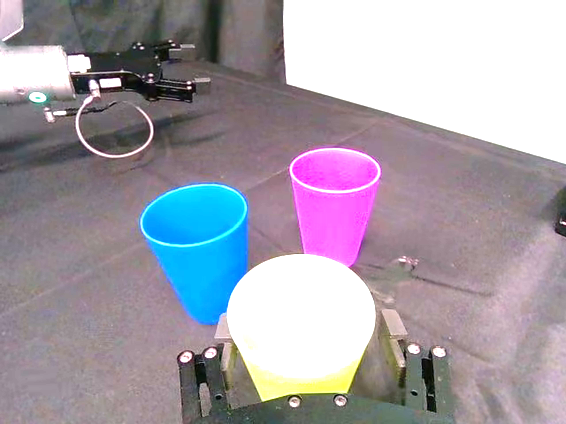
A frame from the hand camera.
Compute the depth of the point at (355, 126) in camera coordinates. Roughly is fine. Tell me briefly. Estimated at 20 inches.
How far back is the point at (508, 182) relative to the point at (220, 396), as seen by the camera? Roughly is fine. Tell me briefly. Roughly 9 inches.
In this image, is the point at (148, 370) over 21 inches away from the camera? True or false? false
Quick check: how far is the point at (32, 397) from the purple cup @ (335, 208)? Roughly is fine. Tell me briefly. Roughly 9 inches in a straight line.
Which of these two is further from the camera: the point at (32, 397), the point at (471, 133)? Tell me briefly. That's the point at (471, 133).
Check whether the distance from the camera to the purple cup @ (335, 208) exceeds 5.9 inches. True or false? true
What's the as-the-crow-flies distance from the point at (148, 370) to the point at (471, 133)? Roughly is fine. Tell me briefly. Just about 29 inches.
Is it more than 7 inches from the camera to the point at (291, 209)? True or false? true
